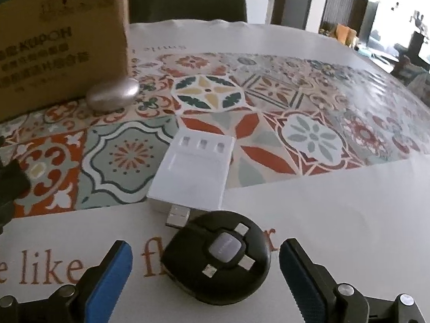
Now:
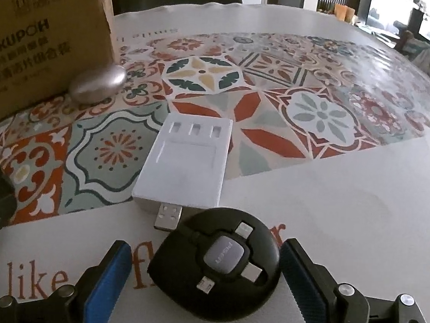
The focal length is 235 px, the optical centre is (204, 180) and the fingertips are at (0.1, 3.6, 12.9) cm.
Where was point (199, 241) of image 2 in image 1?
[206, 236]
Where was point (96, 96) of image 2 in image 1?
[111, 105]
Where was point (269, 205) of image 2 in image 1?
[263, 212]
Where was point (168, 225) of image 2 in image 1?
[178, 223]
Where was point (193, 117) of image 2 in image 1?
[200, 133]
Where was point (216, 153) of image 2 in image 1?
[220, 166]
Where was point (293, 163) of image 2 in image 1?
[285, 178]
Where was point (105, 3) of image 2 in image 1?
[124, 18]
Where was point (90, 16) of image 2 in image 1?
[110, 29]
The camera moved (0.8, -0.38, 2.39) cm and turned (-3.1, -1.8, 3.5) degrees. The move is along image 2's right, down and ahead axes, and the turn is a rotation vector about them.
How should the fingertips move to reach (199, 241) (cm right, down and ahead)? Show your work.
In image 1: (206, 236)
Lens distortion: small
Corrected for the turn = (206, 236) rotated by (3.1, 1.8, -3.5) degrees = (216, 222)
Shift in y = 222 - 241 = -19 px
Pixels from centre = 222 - 180 = 42 px
Depth = (focal length * move down - pixels from centre * move ahead) / shift = (235 * (-0.38) - 42 * 2.39) / (-19) = (-89.3 - 100.38) / (-19) = -189.68 / (-19) = 10.0 cm
Right of the camera = (x - centre x) * depth / focal length = (199 - 204) * 10.0 / 235 = -0.2 cm
Down from the camera = (y - centre y) * depth / focal length = (241 - 180) * 10.0 / 235 = 2.6 cm
Offset = (right, down, depth) - fingertips = (-0.2, 2.6, 10.0) - (0.1, 3.6, 12.9) = (-0.3, -1.0, -2.9) cm
Between the fingers? maybe
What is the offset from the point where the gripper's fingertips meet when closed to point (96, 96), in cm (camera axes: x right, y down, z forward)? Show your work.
In image 1: (111, 105)
Lens distortion: too large to triangulate
Estimated depth ~ 19.7 cm
Right of the camera ~ -10.4 cm
Down from the camera ~ -8.1 cm
Offset = (right, down, depth) - fingertips = (-10.4, -8.1, 19.7) - (0.1, 3.6, 12.9) = (-10.5, -11.7, 6.8) cm
Between the fingers? no
